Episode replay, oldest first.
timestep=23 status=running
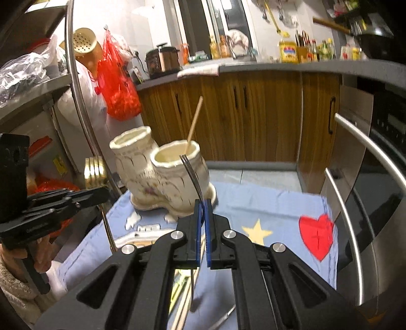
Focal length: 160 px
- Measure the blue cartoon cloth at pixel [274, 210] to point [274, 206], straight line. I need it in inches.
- ~0.4 in.
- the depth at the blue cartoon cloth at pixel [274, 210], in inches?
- ~9.6 in.
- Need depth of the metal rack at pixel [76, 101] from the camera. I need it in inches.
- ~14.4 in.
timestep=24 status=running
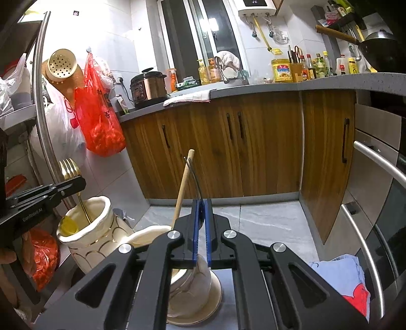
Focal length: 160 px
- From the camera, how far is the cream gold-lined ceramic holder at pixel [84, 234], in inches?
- ~4.0 in.
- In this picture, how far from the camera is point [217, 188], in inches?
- ~41.4 in.
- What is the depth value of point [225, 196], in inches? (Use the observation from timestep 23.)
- ~11.8 in.
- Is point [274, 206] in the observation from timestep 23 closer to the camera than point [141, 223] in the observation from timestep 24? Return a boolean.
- True
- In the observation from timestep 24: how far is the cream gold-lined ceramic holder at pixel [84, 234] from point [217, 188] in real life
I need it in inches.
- ~38.5 in.
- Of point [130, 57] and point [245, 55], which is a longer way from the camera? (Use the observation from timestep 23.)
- Point [245, 55].
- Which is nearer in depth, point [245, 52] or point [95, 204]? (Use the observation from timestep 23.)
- Point [95, 204].
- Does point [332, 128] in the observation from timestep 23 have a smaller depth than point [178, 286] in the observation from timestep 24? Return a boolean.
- False
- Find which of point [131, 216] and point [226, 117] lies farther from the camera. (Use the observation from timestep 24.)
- Point [131, 216].
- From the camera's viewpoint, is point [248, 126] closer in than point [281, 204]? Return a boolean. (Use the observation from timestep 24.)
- True
